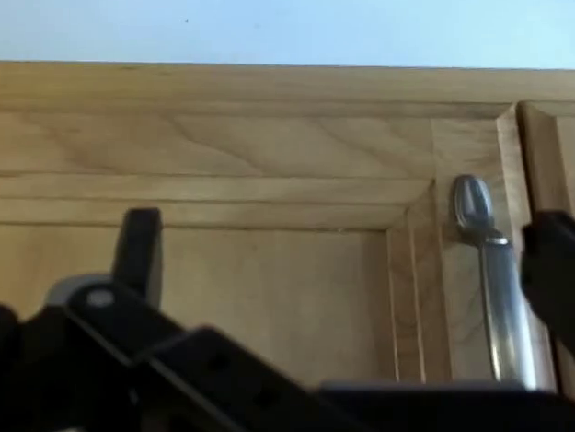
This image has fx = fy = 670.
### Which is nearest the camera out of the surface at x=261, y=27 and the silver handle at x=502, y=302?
The silver handle at x=502, y=302 is closer to the camera.

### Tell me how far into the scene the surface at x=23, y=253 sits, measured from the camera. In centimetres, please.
I'd estimate 26.9 centimetres.

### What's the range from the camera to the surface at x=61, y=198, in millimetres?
Close to 272 millimetres.

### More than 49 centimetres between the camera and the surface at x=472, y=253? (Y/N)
N.

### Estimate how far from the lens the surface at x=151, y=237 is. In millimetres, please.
138 millimetres from the camera.

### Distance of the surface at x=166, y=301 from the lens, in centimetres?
The surface at x=166, y=301 sits about 26.9 centimetres away.

